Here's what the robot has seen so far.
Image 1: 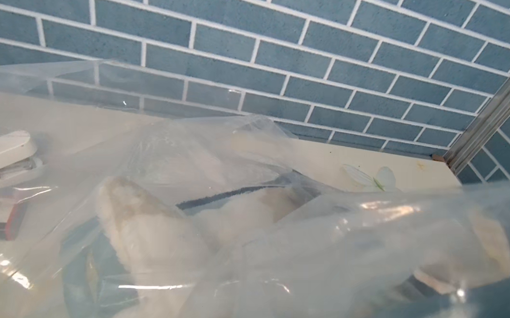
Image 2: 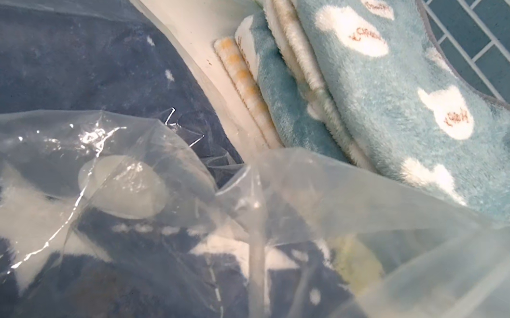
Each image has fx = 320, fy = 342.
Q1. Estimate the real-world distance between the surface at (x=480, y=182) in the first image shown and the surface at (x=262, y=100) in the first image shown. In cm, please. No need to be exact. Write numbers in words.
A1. forty-six centimetres

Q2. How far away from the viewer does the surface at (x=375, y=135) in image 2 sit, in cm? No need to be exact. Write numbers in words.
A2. twenty-six centimetres

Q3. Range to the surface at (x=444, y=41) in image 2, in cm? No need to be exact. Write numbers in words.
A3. fifty-five centimetres

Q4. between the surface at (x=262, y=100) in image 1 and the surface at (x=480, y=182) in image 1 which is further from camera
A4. the surface at (x=480, y=182) in image 1

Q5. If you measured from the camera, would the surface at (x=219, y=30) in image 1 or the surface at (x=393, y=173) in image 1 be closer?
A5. the surface at (x=219, y=30) in image 1

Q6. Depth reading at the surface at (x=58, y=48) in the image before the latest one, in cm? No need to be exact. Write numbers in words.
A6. forty-four centimetres

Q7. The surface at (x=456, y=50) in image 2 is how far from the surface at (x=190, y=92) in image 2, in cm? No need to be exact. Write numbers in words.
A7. forty-eight centimetres

